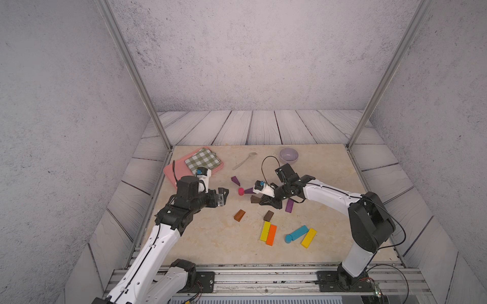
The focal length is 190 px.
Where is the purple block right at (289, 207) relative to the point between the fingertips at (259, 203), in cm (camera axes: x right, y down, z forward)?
15.2, 4.2, 8.7
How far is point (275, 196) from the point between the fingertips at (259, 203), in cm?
11.0
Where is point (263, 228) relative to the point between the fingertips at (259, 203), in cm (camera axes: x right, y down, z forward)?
1.6, 11.8, 1.9
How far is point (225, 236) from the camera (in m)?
0.87
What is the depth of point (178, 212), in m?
0.54
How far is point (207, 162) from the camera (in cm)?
114.0
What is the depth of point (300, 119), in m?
1.13
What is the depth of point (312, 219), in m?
0.92
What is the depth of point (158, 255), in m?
0.45
